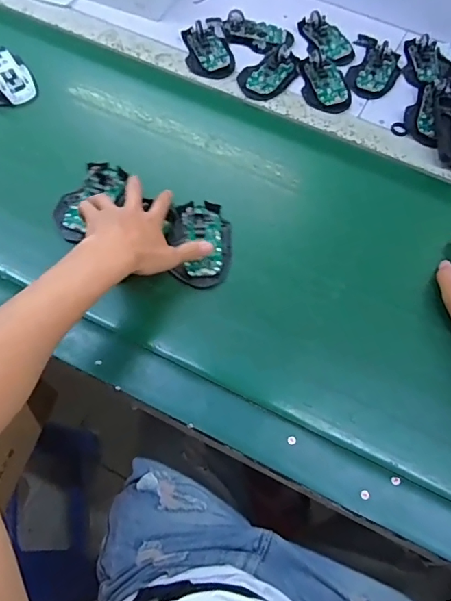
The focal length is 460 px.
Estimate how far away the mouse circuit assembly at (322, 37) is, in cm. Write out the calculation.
Edge pixels: (304, 18), (350, 63)
Physical span ≈ 10.4 cm
Apparent span = √((350 - 304)² + (63 - 18)²) = 64 px
Distance from the camera = focal length · physical span / apparent span = 460 · 10.4 / 64 = 74.8 cm
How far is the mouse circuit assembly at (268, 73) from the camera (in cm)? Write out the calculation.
Edge pixels: (243, 93), (297, 57)
Physical span ≈ 10.0 cm
Apparent span = √((297 - 243)² + (93 - 57)²) = 65 px
Distance from the camera = focal length · physical span / apparent span = 460 · 10.0 / 65 = 70.8 cm
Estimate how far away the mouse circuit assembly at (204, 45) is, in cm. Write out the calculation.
Edge pixels: (209, 19), (209, 78)
Physical span ≈ 9.4 cm
Apparent span = 78 - 19 = 59 px
Distance from the camera = focal length · physical span / apparent span = 460 · 9.4 / 59 = 73.3 cm
